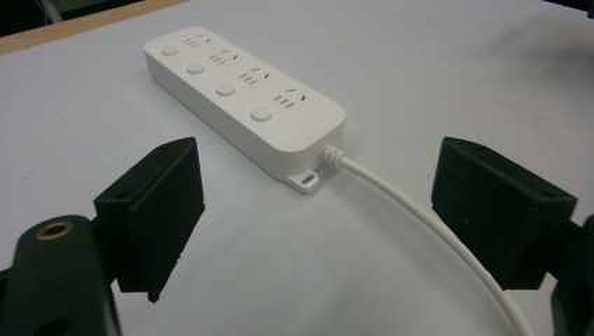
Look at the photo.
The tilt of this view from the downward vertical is 41°.
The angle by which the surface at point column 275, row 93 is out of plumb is 90°.
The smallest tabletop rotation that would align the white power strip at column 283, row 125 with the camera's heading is 48°.
